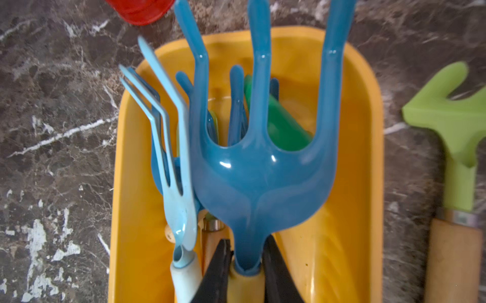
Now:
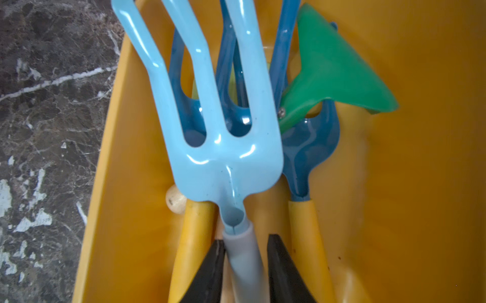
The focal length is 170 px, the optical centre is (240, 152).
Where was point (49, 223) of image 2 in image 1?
[78, 252]
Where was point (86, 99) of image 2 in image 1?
[94, 147]
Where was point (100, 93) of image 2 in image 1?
[104, 141]
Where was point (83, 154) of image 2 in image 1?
[98, 194]
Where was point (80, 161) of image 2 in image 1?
[96, 200]
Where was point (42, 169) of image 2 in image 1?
[66, 208]
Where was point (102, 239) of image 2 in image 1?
[121, 275]
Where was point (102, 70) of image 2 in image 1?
[103, 121]
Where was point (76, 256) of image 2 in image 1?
[103, 277]
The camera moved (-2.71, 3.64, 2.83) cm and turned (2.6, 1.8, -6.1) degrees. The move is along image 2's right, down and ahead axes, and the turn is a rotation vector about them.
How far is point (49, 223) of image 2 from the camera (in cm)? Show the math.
In image 1: (78, 252)
Lens distortion: small, but non-square pixels can throw off triangulation
Depth by eye: about 17.1 cm
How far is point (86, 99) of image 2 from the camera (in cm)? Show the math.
In image 1: (94, 147)
Lens distortion: small
Without the rotation = (94, 147) rotated by (-2.6, -1.8, 6.1) degrees = (86, 138)
Shift in y = 138 - 99 = 39 px
Pixels from centre = 138 - 152 = -14 px
Depth = (focal length * move down - pixels from centre * move ahead) / shift = (170 * 3.64 - (-14) * 2.83) / 39 = (618.8 - (-39.62)) / 39 = 658.42 / 39 = 16.9 cm
